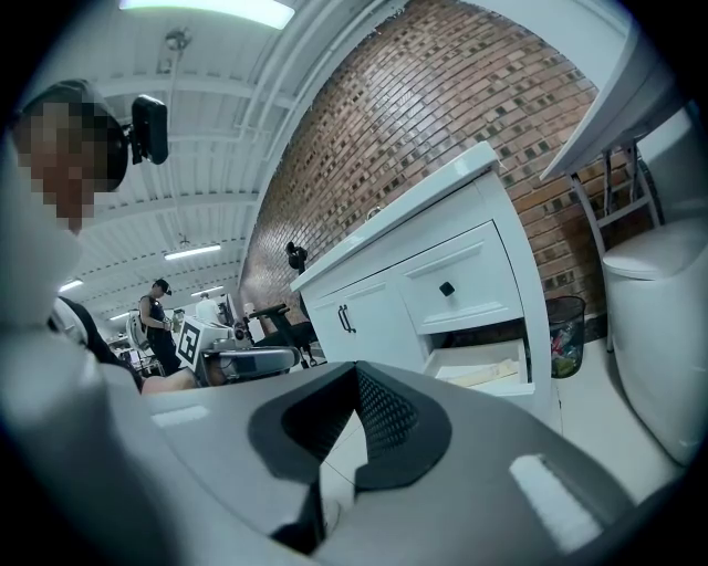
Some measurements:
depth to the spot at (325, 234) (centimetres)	141
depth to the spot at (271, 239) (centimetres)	233
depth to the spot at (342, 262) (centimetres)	63
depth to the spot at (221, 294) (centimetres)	366
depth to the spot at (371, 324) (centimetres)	60
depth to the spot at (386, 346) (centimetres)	57
